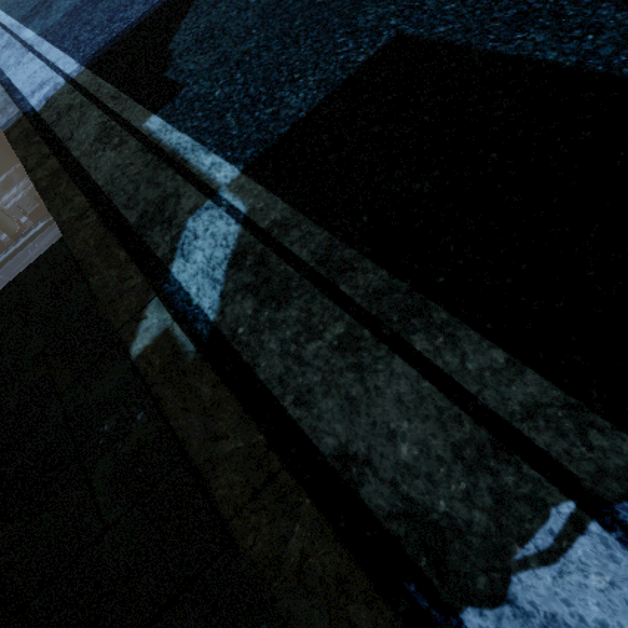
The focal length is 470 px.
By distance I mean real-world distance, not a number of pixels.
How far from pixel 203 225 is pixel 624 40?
228cm

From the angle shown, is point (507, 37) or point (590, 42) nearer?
point (590, 42)

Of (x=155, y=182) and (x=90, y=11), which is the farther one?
(x=90, y=11)

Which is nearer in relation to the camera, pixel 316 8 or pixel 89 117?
pixel 316 8

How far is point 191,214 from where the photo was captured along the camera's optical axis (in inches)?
110

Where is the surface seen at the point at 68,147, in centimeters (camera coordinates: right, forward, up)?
(-219, 412, 149)

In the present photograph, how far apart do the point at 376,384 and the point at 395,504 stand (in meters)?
0.42

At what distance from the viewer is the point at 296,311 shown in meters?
2.11

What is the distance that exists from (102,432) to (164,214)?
1384mm

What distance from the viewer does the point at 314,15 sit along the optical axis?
3.56 metres

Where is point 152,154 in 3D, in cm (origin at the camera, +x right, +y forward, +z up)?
(-118, 338, 117)

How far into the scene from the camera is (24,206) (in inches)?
1265

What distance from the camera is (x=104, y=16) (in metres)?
5.75

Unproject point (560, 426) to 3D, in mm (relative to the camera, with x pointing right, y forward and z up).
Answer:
(754, 1481, -343)

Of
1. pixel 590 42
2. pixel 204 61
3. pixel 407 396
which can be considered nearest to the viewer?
pixel 407 396

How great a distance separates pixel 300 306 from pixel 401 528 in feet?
3.22

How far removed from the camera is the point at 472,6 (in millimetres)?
2818

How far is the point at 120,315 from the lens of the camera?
8.31 ft

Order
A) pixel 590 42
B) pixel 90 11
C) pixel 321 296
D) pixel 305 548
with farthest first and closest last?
pixel 90 11 → pixel 590 42 → pixel 321 296 → pixel 305 548

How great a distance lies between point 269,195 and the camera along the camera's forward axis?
2.61 metres

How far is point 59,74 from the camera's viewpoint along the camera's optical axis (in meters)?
5.22

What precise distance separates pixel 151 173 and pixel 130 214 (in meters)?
0.35

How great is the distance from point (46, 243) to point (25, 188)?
8.71 metres
